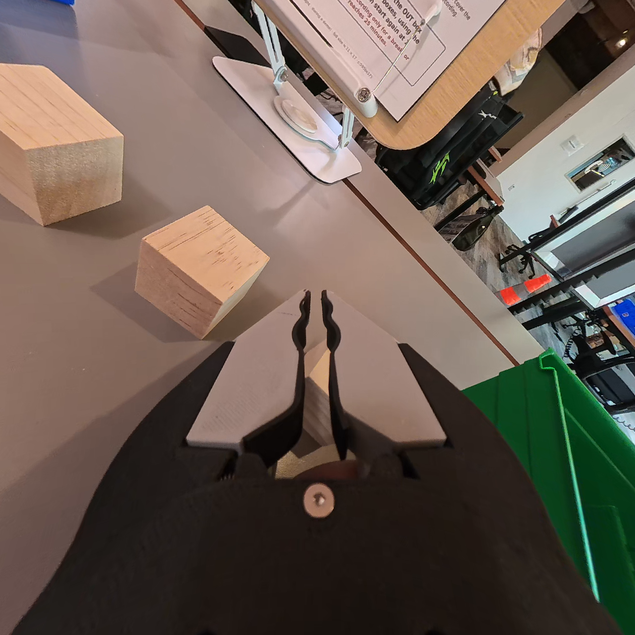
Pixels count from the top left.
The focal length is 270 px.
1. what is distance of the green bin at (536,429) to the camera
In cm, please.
19.9cm
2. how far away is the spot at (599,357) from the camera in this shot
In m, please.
2.102m
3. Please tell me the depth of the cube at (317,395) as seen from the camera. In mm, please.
155mm
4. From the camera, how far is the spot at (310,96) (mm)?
504mm
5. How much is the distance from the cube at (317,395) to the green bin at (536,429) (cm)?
17.3cm
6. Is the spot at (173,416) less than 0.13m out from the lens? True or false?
true
